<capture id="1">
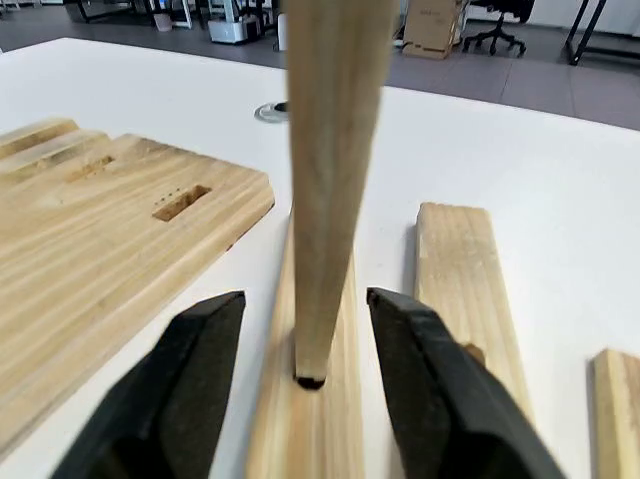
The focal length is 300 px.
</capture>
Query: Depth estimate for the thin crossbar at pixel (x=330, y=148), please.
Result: 5.3cm
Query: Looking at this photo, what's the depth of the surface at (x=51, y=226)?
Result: 17.0cm
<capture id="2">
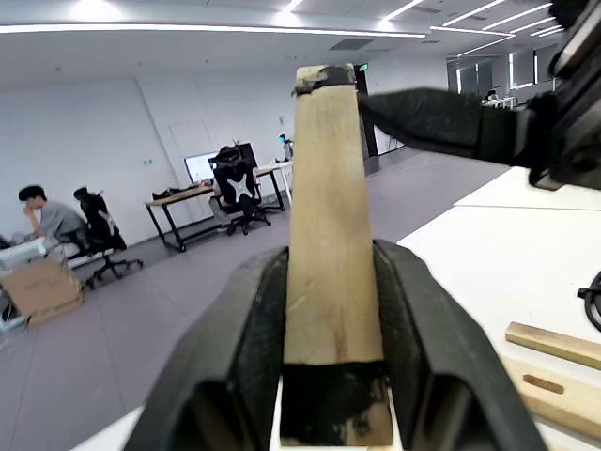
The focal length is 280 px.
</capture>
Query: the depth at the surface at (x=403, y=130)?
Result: 12.5cm
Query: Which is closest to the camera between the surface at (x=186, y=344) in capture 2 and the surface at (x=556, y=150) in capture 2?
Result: the surface at (x=186, y=344) in capture 2
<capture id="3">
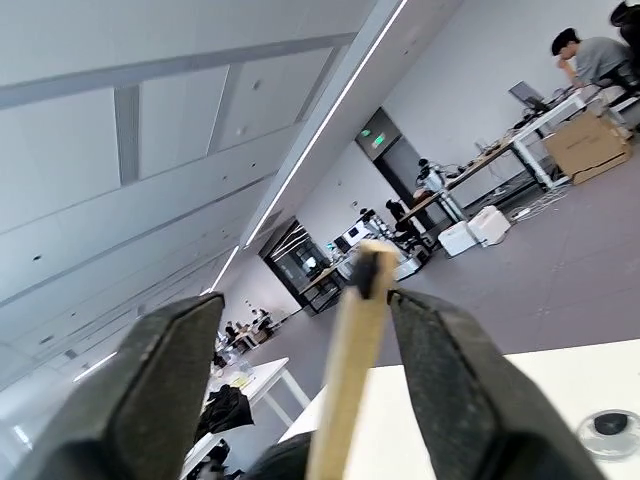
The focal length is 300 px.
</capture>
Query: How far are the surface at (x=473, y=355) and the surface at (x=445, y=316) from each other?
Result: 1.1cm
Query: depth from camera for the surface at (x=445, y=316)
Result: 7.1cm
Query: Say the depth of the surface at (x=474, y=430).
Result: 5.9cm
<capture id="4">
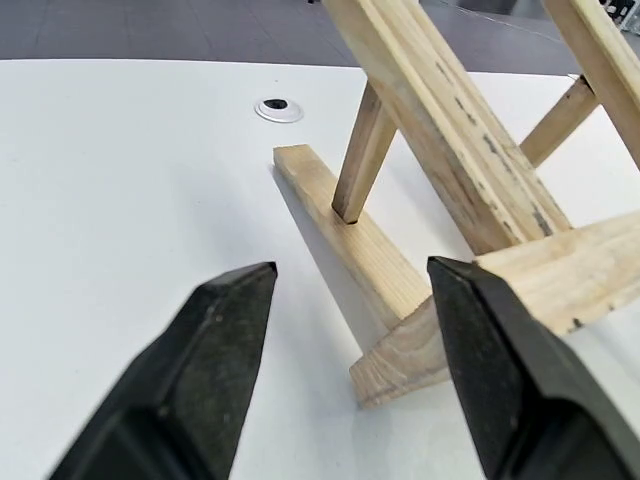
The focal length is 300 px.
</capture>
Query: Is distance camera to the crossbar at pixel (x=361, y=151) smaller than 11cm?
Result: no
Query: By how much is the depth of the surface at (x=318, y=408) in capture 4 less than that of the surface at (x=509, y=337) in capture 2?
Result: 14.7cm
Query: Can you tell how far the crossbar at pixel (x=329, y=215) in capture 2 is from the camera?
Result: 9.5cm
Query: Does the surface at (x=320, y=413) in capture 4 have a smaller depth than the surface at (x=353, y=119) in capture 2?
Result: no
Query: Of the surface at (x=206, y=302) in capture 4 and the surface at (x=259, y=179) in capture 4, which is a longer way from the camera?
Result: the surface at (x=259, y=179) in capture 4
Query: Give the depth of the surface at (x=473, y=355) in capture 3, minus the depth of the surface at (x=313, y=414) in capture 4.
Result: -9.0cm
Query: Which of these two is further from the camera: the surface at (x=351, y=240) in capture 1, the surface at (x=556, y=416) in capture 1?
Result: the surface at (x=556, y=416) in capture 1
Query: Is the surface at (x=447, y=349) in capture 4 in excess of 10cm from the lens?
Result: no
